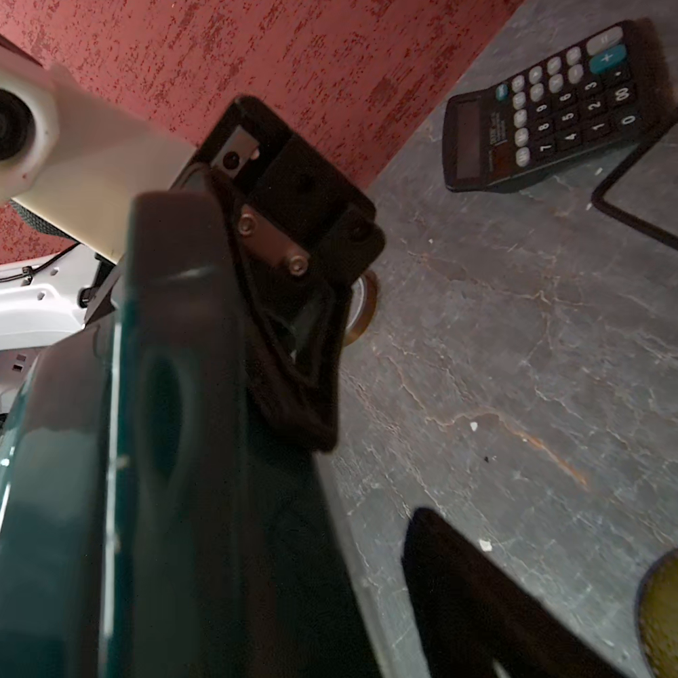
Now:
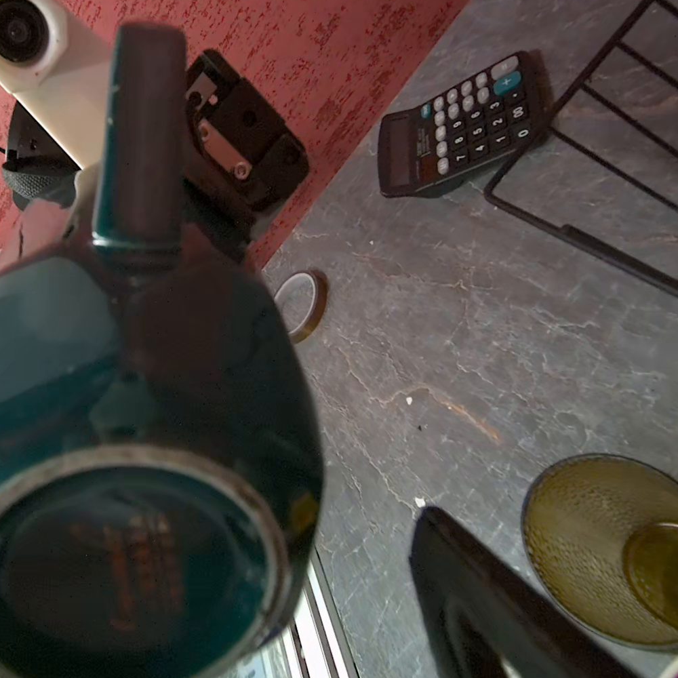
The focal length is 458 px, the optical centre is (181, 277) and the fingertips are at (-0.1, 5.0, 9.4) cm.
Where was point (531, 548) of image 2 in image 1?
[647, 644]
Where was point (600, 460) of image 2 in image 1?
out of view
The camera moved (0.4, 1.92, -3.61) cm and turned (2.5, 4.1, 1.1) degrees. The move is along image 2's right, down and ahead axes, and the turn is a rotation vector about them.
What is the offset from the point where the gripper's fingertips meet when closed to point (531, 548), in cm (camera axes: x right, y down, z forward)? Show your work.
Same point in image 1: (647, 644)
Lens distortion: small
Corrected for the turn = (647, 644) rotated by (-2.5, -4.1, -1.1) degrees = (606, 643)
Shift in y = 643 - 548 = 95 px
Pixels from centre = 643 - 277 = 366 px
Depth = (focal length * move down - pixels from centre * move ahead) / shift = (458 * 1.92 - 366 * (-3.61)) / 95 = (879.36 - (-1321.26)) / 95 = 2200.62 / 95 = 23.2 cm
Right of the camera ≈ 17.8 cm
Down from the camera ≈ 12.9 cm
From the fingertips = (right, down, depth) - fingertips = (17.8, 12.9, 23.2) - (-0.1, 5.0, 9.4) = (17.9, 7.9, 13.8) cm
Would closing now pinch that exact spot? no
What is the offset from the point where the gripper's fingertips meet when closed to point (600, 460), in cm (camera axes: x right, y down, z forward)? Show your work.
Same point in image 1: out of view, so can't triangulate
Depth by eye ≈ 22.3 cm
Right of the camera ≈ 20.5 cm
Down from the camera ≈ 8.4 cm
From the fingertips = (right, down, depth) - fingertips = (20.5, 8.4, 22.3) - (-0.1, 5.0, 9.4) = (20.6, 3.4, 12.9) cm
Would closing now pinch that exact spot? no
